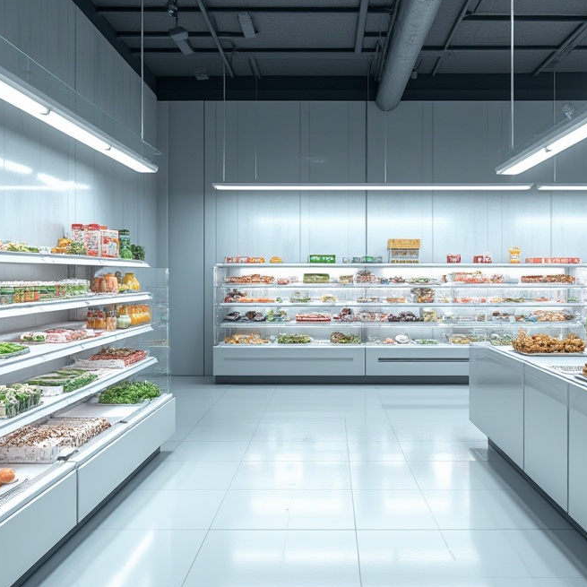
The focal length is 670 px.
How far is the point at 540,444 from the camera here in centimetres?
464

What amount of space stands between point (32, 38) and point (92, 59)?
1727 millimetres

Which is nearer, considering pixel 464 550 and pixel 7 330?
pixel 464 550

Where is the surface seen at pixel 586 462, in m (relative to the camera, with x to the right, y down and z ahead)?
(1.71, 0.99, 3.79)

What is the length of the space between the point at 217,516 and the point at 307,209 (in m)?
7.32

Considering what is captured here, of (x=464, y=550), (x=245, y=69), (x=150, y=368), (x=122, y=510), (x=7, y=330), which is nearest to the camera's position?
(x=464, y=550)

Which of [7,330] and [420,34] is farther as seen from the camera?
[420,34]

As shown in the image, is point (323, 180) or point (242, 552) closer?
point (242, 552)

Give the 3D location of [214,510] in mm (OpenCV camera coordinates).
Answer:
(-548, 1516, 4633)

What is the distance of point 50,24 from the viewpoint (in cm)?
658

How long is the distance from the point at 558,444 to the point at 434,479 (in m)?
1.27

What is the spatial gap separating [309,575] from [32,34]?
5.18 m

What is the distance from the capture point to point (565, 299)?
10908 millimetres

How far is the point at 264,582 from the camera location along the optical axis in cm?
347

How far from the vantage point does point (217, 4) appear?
7.98 m

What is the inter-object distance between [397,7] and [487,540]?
608cm

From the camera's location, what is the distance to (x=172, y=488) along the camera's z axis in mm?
5164

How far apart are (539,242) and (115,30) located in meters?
7.17

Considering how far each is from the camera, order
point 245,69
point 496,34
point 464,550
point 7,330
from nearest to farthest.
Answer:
point 464,550
point 7,330
point 496,34
point 245,69

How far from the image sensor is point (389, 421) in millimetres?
7618

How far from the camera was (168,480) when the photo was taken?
5394 millimetres

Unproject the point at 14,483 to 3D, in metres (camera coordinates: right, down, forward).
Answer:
(-1.50, 1.03, 3.65)

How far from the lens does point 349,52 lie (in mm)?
9556
